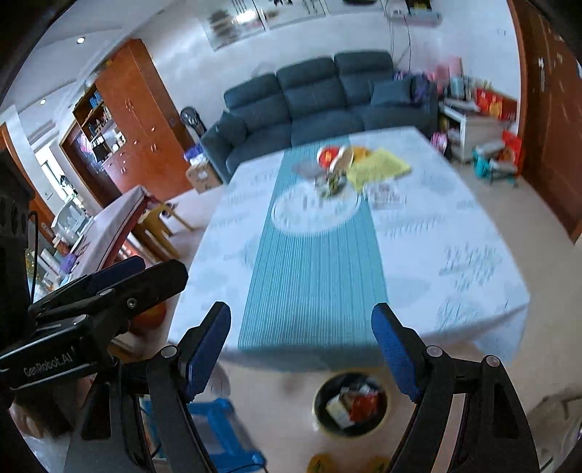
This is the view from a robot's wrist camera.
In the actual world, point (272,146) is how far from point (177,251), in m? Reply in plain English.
The direct distance between point (272,146) and point (177,251) works out to 1.26 meters.
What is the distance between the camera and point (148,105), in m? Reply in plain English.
Point (148,105) sits 1.76 meters from the camera.
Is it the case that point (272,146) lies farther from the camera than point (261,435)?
yes
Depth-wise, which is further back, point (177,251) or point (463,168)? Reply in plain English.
Comparing point (463,168) and point (177,251), the more distant object is point (177,251).
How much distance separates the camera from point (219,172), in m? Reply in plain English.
From where the picture was taken, point (219,172) is about 1.94 meters away.
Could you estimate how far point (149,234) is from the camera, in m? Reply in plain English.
In this image, the depth of point (149,234) is roughly 1.52 meters.
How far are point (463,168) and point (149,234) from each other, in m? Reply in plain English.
The direct distance between point (463,168) and point (149,234) works out to 2.69 meters.
